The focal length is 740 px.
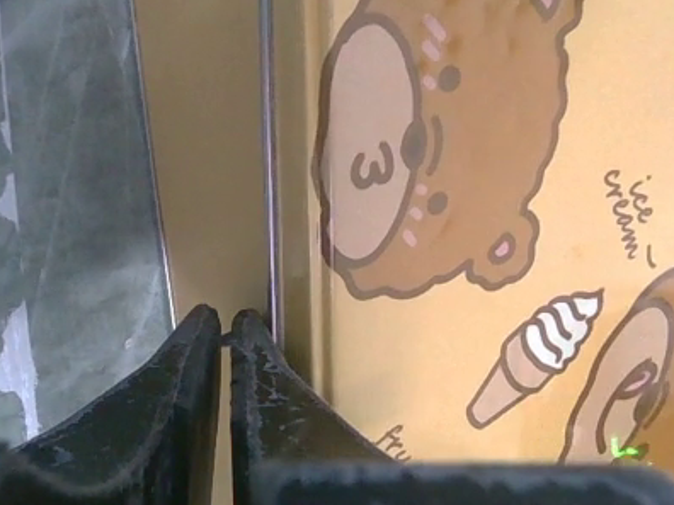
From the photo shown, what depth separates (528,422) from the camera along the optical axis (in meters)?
0.175

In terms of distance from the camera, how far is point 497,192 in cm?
14.3

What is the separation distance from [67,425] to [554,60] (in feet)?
0.345

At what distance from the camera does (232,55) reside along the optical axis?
13.0 cm

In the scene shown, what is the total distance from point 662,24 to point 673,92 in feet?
0.053

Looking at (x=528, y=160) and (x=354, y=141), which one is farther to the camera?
(x=528, y=160)

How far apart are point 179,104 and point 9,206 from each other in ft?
0.139

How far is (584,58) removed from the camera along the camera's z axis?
142 millimetres

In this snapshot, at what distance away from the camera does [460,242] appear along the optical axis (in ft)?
0.465

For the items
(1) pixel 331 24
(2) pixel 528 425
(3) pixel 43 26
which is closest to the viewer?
(1) pixel 331 24

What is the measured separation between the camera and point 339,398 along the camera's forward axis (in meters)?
0.138

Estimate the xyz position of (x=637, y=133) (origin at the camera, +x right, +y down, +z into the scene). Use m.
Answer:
(0.061, -0.025, 0.158)

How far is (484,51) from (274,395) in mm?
71

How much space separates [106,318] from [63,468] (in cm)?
10.6

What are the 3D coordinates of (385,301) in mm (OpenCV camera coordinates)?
(8, 9, 137)

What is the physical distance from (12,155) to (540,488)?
139mm

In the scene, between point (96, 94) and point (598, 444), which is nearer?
point (96, 94)

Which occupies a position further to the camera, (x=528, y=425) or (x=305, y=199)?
(x=528, y=425)

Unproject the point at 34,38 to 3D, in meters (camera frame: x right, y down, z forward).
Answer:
(-0.062, -0.044, 0.143)

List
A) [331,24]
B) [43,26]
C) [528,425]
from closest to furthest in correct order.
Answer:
1. [331,24]
2. [43,26]
3. [528,425]

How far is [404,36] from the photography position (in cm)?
12.0

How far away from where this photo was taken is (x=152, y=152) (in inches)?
6.49

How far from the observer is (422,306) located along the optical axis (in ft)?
0.467
